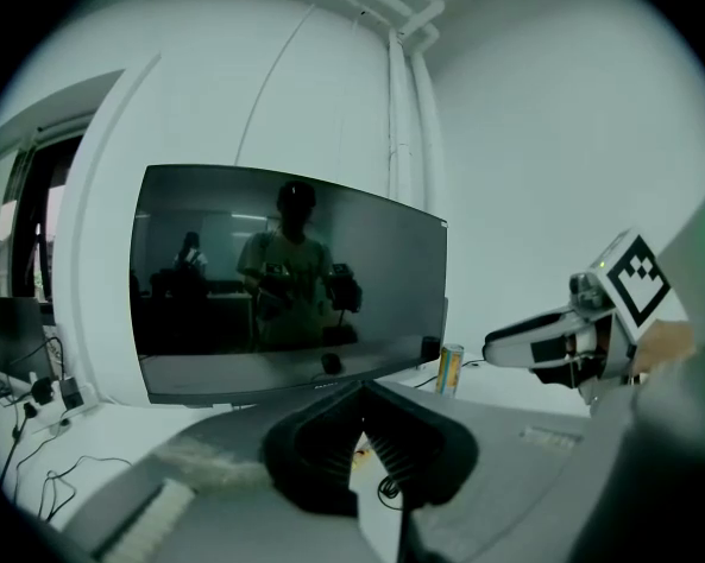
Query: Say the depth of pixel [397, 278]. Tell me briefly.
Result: 34.7cm from the camera.
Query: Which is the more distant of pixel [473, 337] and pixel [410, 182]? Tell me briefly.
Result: Looks like pixel [473, 337].
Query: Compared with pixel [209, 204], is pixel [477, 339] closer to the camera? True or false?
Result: False
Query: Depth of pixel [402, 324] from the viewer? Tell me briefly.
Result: Maybe 36.1cm.
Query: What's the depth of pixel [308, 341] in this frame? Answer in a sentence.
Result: It's roughly 27.5cm from the lens.
